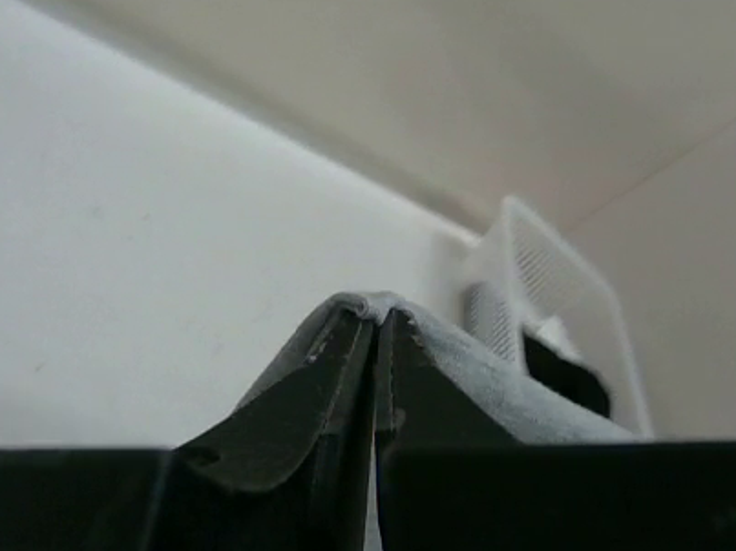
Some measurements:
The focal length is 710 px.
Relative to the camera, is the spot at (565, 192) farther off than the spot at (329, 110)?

Yep.

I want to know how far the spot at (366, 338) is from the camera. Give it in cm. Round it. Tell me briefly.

It's about 12 cm away.

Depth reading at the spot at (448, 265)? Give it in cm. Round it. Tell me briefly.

95 cm, roughly.

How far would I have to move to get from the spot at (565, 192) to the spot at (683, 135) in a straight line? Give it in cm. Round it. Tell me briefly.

About 18 cm apart.

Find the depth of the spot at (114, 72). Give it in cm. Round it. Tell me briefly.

The depth is 68 cm.

